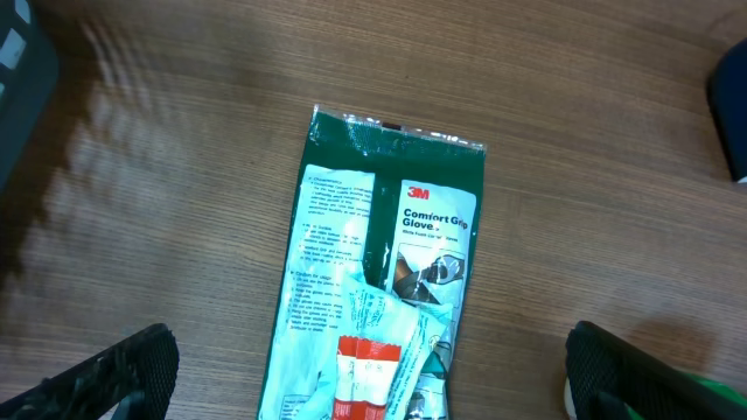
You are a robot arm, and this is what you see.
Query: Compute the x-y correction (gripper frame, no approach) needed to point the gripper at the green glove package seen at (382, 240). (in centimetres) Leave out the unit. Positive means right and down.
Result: 0.5, 6.4
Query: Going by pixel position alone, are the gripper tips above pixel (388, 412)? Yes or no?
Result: Yes.
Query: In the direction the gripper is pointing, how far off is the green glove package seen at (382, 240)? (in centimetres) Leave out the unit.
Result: 15.9
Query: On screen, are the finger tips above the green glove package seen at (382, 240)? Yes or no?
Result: No.
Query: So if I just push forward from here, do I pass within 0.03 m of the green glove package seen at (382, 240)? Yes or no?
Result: No.
